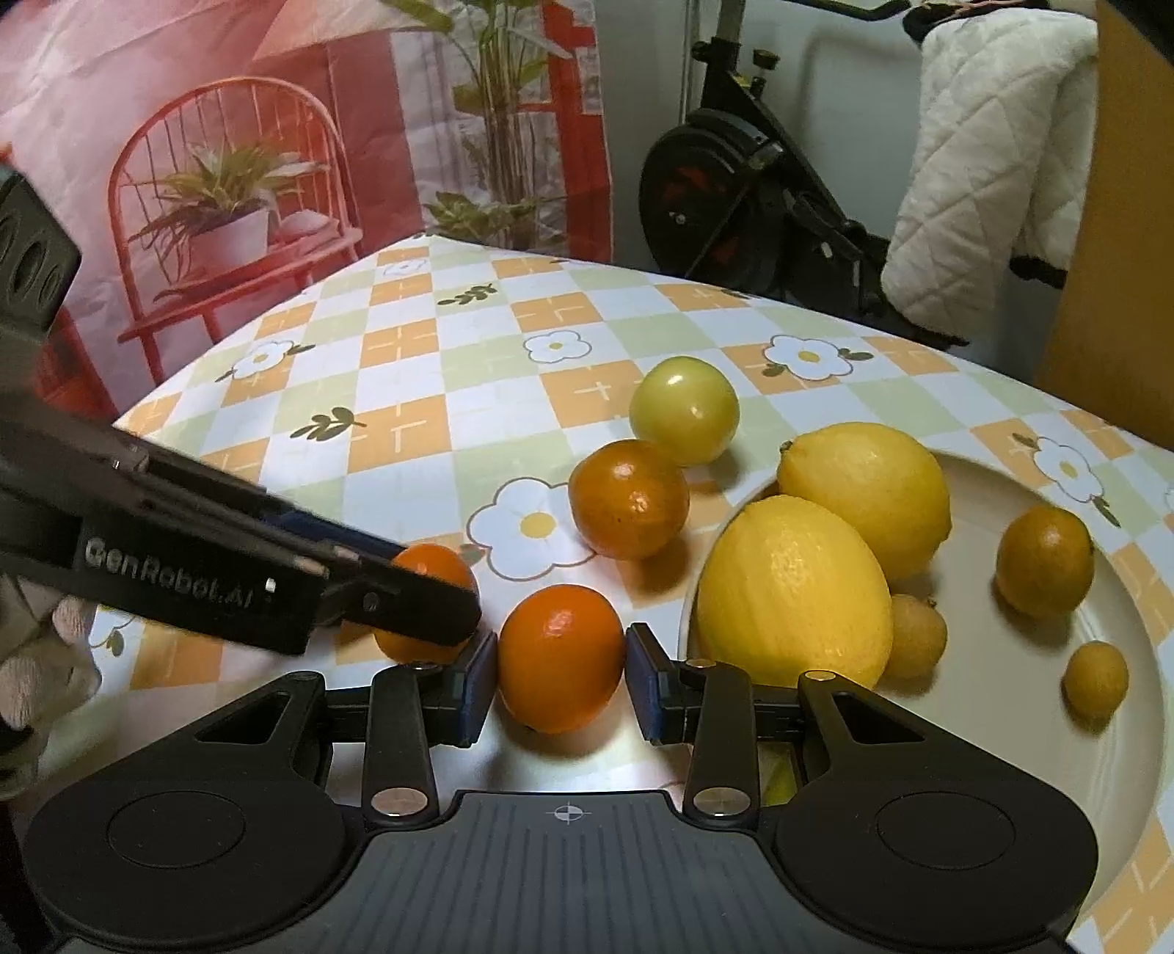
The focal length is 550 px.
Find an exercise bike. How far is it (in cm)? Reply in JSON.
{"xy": [735, 210], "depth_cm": 97.1}
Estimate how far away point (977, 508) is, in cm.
18.2
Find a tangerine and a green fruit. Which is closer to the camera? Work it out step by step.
Tangerine: at (560, 643), depth ≈ 12.7 cm
Green fruit: at (682, 409), depth ≈ 21.0 cm
Compare the depths: 12.7 < 21.0
Closer: tangerine
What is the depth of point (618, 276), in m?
0.404
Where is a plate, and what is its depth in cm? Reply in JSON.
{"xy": [992, 690], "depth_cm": 13.8}
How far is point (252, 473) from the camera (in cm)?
26.6
